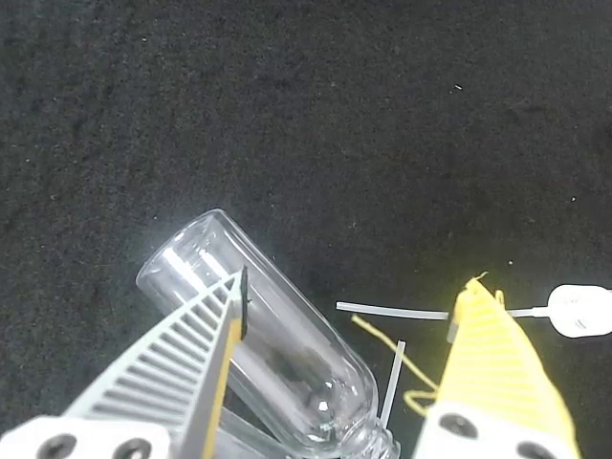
measured depth of the surface at (x=297, y=432) ... 5.8 inches.
the surface at (x=242, y=386) depth estimate ... 6.0 inches.
estimated depth of the surface at (x=528, y=213) ... 8.6 inches.
distance camera to the surface at (x=316, y=23) ... 9.2 inches.
viewer distance to the surface at (x=73, y=205) ... 7.5 inches.
camera depth of the surface at (x=404, y=285) ... 7.8 inches.
